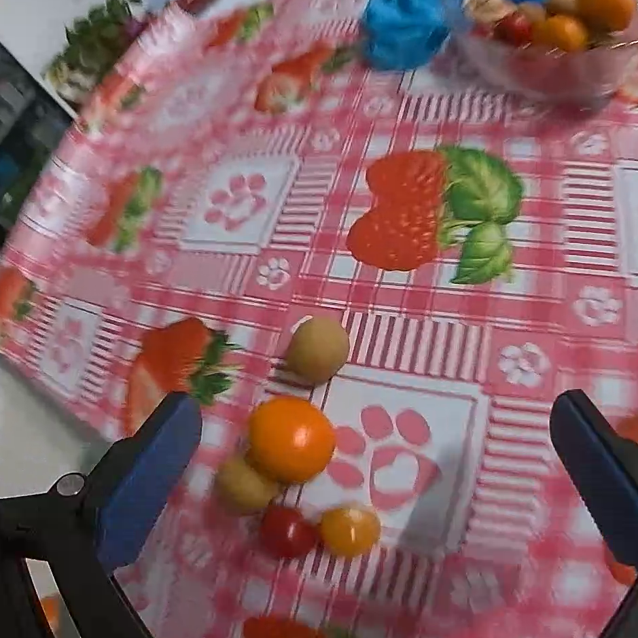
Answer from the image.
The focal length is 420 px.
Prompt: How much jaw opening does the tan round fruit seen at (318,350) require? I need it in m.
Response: Roughly 0.028 metres.

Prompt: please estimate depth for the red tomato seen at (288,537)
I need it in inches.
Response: Roughly 5.4 inches.

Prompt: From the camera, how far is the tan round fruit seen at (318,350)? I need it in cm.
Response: Roughly 16.7 centimetres.

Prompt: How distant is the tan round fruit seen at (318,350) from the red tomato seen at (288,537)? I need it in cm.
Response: Roughly 7.8 centimetres.

